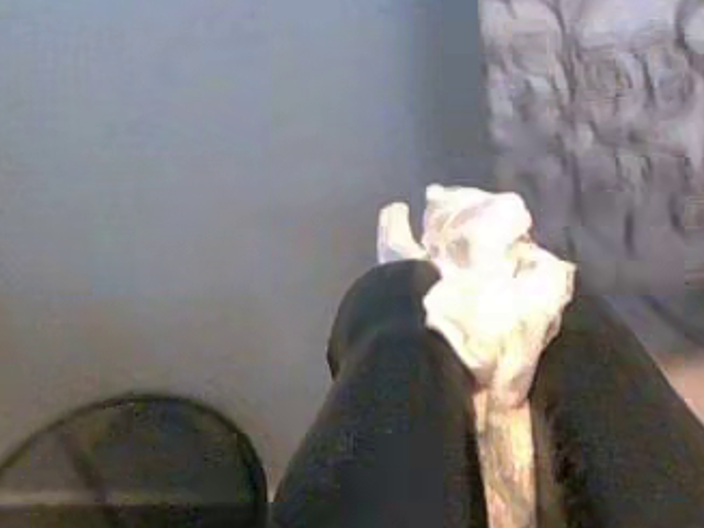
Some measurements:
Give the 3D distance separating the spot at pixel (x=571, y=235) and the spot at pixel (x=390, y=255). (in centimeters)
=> ~28 centimeters
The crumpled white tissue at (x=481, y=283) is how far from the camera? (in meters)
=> ~0.08 meters
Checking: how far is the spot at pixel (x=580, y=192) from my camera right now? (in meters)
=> ~0.35 meters
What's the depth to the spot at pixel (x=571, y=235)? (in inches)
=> ~14 inches
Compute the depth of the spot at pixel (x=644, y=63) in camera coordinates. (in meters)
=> ~0.31 meters
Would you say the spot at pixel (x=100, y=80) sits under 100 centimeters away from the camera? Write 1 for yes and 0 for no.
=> 1
